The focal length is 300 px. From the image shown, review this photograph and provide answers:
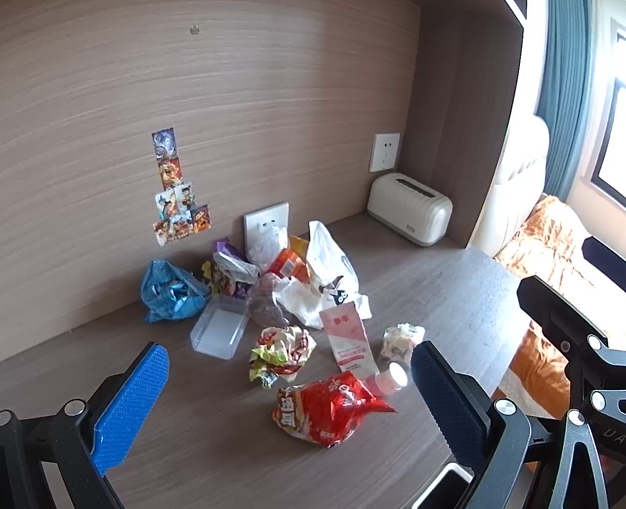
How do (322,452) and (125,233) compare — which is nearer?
(322,452)

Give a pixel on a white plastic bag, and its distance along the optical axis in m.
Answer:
[328, 280], 0.380 m

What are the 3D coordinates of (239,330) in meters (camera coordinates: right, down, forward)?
(-0.097, 0.101, 0.377)

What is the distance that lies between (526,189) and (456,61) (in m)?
0.958

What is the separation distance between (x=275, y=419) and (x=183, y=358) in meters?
0.144

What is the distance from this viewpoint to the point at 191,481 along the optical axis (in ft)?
0.707

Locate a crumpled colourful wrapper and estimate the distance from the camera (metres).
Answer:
(282,350), 0.294 metres

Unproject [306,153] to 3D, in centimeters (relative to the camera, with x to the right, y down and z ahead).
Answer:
(-0.9, -16.8, 47.5)

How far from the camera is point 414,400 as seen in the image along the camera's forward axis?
0.320 meters

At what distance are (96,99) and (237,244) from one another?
1.040 ft

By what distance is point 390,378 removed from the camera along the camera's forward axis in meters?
0.297

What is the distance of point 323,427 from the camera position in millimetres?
250

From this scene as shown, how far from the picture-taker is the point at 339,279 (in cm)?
38.1

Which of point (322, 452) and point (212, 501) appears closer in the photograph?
point (212, 501)

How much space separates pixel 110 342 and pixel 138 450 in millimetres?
166

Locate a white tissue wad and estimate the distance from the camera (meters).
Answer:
(400, 340), 0.352 meters

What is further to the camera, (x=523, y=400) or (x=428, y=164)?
(x=523, y=400)

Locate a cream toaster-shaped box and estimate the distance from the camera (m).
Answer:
(410,208), 0.567 m

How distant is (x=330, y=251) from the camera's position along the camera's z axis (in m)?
0.395

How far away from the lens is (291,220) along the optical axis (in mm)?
536

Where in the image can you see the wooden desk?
[214, 473]

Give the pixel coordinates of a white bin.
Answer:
(439, 507)

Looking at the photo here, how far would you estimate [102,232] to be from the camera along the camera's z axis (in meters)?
0.310
